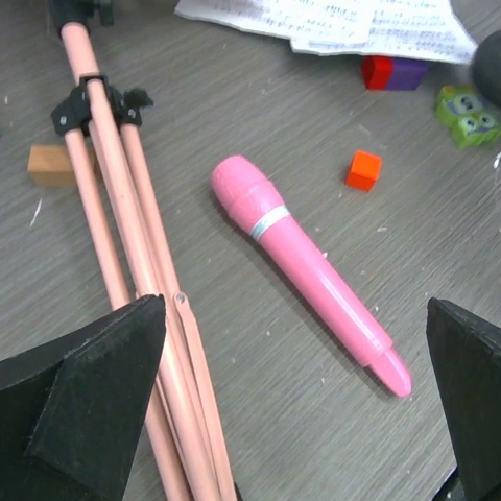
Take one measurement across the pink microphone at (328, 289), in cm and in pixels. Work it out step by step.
True span ≈ 22.8 cm
Endpoints: (219, 164), (410, 382)
Span in pixels = √((410 - 219)² + (382 - 164)²) = 290 px
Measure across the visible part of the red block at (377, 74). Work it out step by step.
True span ≈ 3.4 cm
Endpoints: (377, 56), (377, 90)
Span in pixels = 90 - 56 = 34 px
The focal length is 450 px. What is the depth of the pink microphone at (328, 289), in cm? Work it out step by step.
Distance from the camera = focal length · true span / span in pixels = 450 · 22.8 / 290 = 35.4 cm
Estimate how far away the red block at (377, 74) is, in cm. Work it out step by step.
Distance from the camera = focal length · true span / span in pixels = 450 · 3.4 / 34 = 45.0 cm
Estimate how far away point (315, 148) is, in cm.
44.3
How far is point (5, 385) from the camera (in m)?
0.076
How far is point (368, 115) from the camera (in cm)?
47.2
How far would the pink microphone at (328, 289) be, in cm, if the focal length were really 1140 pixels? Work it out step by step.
Distance from the camera = focal length · true span / span in pixels = 1140 · 22.8 / 290 = 89.6 cm
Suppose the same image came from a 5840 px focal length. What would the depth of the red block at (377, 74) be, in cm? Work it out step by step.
Distance from the camera = focal length · true span / span in pixels = 5840 · 3.4 / 34 = 584.0 cm
